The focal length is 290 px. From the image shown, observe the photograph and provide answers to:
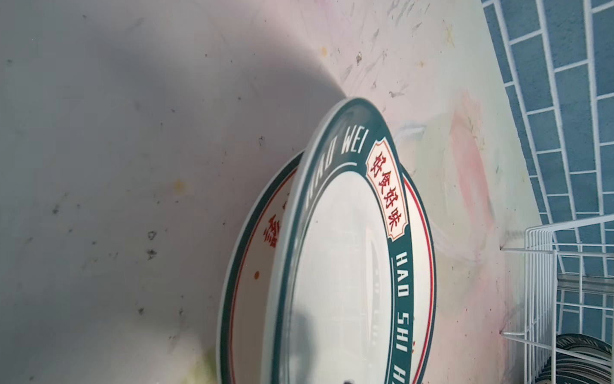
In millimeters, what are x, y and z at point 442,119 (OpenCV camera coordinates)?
(132, -63, 292)

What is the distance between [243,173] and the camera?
136 mm

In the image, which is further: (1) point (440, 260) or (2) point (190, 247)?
(1) point (440, 260)

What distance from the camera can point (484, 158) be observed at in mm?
372

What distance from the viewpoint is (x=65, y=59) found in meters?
0.097

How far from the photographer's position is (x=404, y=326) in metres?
0.188

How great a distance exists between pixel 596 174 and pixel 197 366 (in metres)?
0.698

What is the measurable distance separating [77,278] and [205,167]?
57 mm

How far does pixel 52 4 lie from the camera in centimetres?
9.7

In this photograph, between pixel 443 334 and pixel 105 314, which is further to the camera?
pixel 443 334

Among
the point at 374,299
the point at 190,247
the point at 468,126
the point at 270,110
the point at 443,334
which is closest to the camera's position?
the point at 190,247

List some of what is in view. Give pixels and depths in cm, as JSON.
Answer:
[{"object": "table", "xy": [84, 172], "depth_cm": 9.6}, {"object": "top plate", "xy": [333, 288], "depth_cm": 14.0}]

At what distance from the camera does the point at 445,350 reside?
0.271m

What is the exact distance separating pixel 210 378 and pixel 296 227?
0.091 metres

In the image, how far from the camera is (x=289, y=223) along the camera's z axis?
0.066 m

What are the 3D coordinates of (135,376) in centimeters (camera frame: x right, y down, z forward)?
(-6.2, 6.2, 9.7)

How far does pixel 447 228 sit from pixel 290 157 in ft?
0.664

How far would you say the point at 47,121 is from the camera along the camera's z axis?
9.1 cm
